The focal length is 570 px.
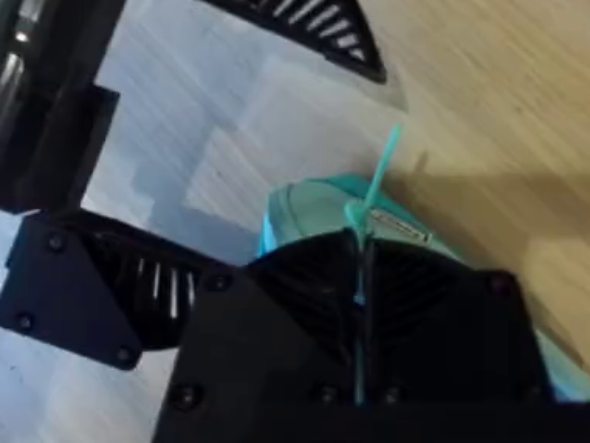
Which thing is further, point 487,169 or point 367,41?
point 487,169

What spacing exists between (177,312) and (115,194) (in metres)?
0.147

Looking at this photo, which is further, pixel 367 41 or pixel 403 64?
pixel 403 64

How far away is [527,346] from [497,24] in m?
0.226

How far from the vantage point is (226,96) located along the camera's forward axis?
32.6 centimetres

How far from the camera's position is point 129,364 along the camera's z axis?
0.685ft

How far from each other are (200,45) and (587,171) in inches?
8.89

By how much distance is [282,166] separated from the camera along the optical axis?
1.047ft

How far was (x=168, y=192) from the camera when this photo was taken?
1.095 feet

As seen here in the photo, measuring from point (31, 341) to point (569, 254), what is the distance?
1.009 feet

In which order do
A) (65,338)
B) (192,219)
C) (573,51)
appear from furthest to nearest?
(192,219)
(573,51)
(65,338)

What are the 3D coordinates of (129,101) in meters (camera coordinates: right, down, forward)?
(-0.096, -0.070, 0.339)

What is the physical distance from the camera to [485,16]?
295 millimetres

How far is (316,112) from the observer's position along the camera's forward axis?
1.033ft

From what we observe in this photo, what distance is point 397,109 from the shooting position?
305 millimetres

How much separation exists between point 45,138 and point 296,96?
0.528 ft

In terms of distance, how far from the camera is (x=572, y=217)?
285 millimetres

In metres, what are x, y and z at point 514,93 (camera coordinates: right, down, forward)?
(0.118, -0.069, 0.291)

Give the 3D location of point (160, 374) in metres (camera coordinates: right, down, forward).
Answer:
(-0.075, 0.086, 0.335)

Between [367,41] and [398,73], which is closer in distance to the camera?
[367,41]

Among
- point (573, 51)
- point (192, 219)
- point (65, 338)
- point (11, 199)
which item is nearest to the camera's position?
point (11, 199)

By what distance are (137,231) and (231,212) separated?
0.105 metres

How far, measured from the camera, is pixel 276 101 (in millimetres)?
320
